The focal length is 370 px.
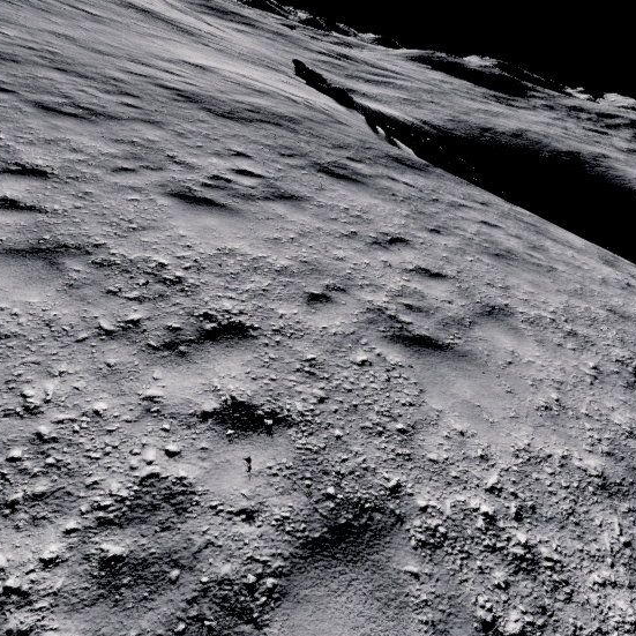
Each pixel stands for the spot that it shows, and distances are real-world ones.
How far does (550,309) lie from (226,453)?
19.0 feet

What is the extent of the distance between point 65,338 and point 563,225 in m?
87.5

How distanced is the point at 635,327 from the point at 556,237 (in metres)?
4.60

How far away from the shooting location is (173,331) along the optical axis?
3577 millimetres

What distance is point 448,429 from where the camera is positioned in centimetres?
352

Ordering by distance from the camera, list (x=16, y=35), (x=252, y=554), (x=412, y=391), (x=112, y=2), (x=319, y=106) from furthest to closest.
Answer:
(x=112, y=2) > (x=319, y=106) > (x=16, y=35) > (x=412, y=391) > (x=252, y=554)

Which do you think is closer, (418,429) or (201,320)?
(418,429)

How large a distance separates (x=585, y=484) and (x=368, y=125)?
1932 cm

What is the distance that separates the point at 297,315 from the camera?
4.27 meters

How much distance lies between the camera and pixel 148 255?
441 centimetres

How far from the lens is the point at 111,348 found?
3.24 metres

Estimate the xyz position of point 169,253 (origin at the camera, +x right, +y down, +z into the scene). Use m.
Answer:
(-1.84, -0.80, 4.56)

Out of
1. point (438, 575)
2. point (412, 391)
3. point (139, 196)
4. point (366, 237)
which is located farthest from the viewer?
point (366, 237)

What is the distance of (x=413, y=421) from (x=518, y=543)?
3.81 ft

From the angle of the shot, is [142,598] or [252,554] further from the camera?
[252,554]

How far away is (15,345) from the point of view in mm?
3011

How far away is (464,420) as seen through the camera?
3.67 metres

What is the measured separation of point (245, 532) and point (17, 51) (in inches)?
551

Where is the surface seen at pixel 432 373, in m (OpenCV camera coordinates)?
(1.26, 0.61, 4.10)

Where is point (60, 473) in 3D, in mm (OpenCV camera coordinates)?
(-1651, 997, 2385)

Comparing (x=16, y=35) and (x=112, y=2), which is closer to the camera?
(x=16, y=35)

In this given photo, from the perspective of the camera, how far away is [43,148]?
589cm

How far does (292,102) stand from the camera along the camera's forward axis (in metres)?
15.1
